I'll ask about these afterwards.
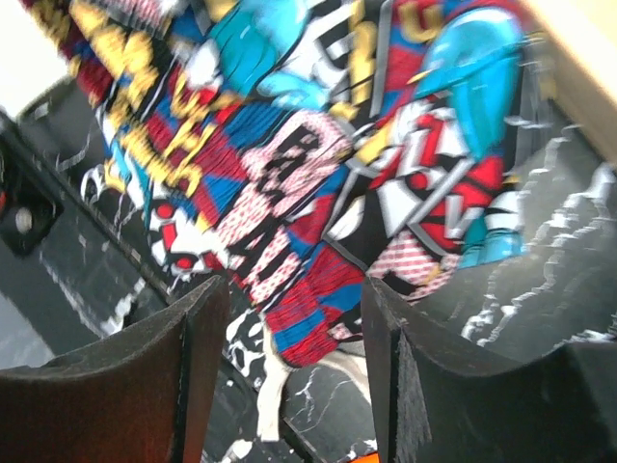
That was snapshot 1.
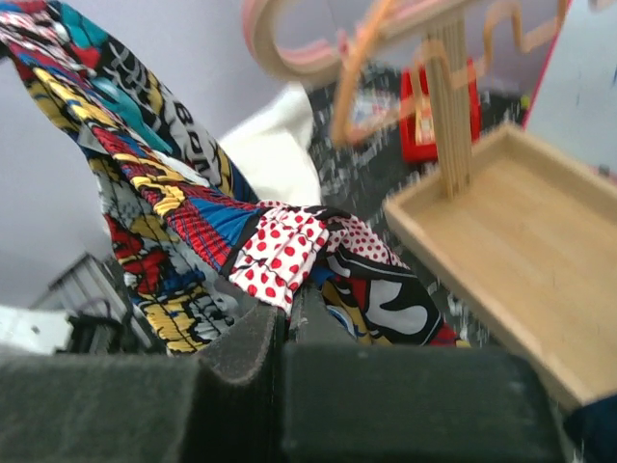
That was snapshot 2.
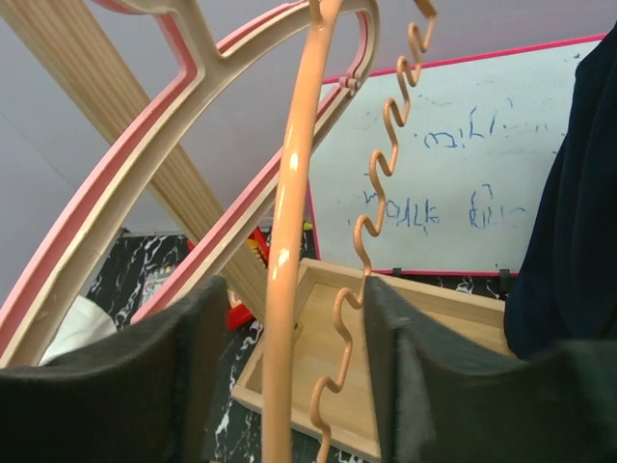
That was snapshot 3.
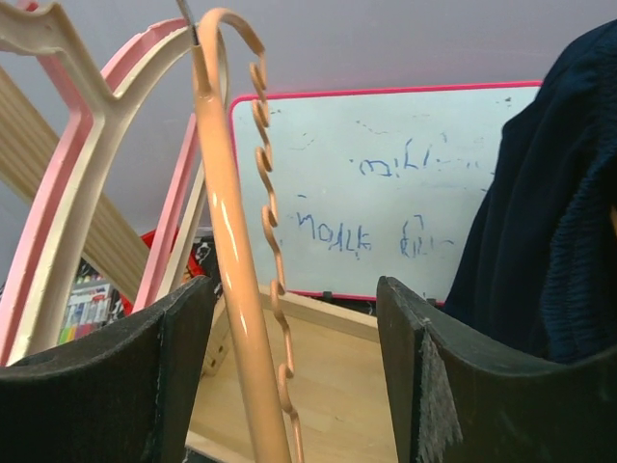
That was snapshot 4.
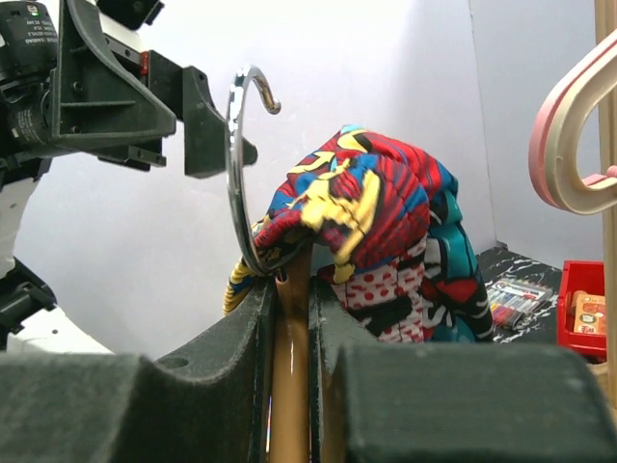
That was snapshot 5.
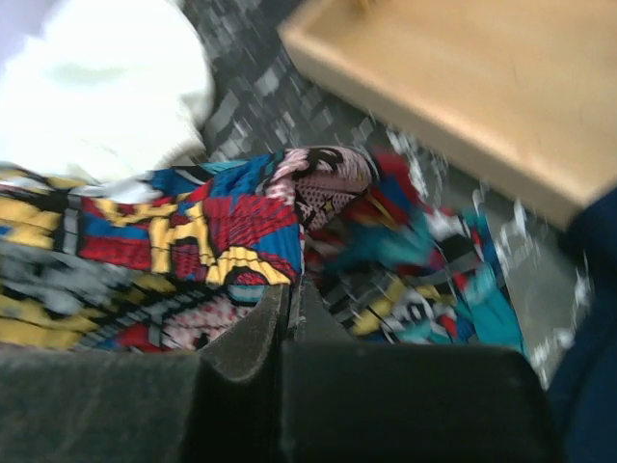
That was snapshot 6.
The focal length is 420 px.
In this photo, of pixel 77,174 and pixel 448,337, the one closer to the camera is pixel 448,337.
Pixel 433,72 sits 431 mm from the camera.
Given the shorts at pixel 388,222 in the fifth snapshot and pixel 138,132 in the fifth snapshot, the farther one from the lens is pixel 138,132 in the fifth snapshot.
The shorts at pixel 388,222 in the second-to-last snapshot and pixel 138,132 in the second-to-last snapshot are 195 mm apart.
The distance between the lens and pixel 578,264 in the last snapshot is 326 mm.
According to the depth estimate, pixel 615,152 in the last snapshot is 342 mm from the camera.
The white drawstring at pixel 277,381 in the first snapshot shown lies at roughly 329 mm from the camera.
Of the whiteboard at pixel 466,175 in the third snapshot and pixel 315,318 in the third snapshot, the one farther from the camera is pixel 315,318 in the third snapshot.
